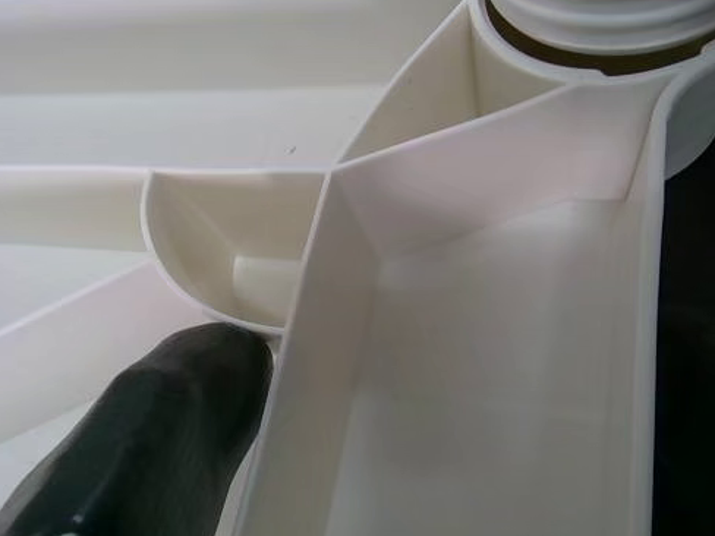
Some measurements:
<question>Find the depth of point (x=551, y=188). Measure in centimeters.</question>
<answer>10.5 centimeters</answer>
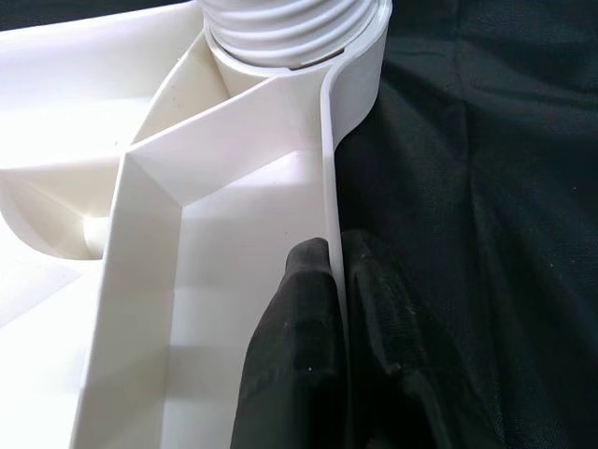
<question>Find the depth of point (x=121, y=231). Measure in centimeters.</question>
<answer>11.6 centimeters</answer>
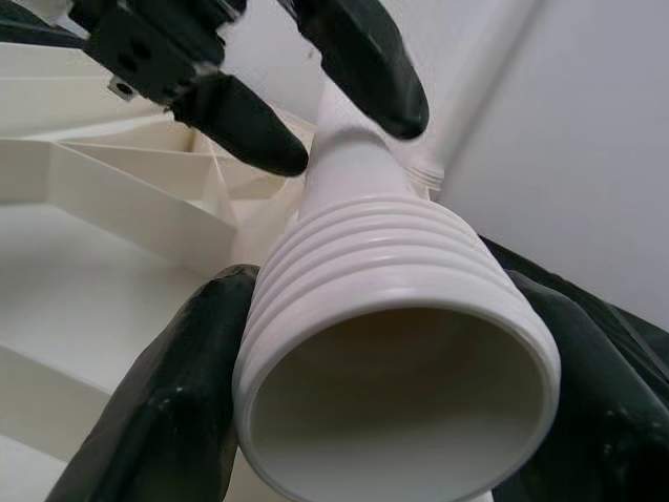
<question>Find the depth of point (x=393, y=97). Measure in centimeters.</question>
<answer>14.0 centimeters</answer>
